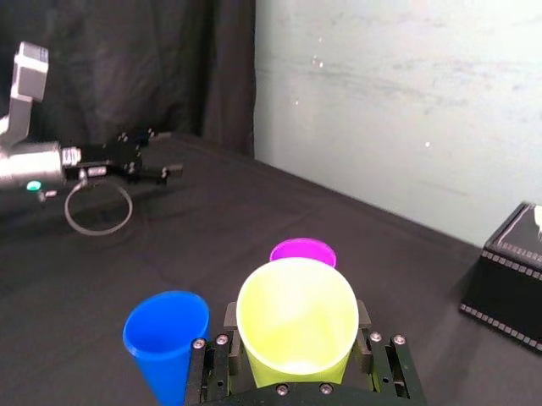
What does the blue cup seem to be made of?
Probably plastic
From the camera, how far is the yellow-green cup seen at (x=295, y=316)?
It's 186 millimeters away.
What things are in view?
There are three colourful cups, a black box, a robot arm, a gripper, dark cloth and a pale wall.
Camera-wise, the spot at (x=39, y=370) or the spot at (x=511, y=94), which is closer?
Closer: the spot at (x=39, y=370)
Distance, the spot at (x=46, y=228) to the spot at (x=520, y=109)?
Best guess: 825 millimeters.
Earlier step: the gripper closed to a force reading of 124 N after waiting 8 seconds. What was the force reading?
124 N
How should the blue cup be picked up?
Grip it gently by its sides so it doesn't get squashed or tip over.
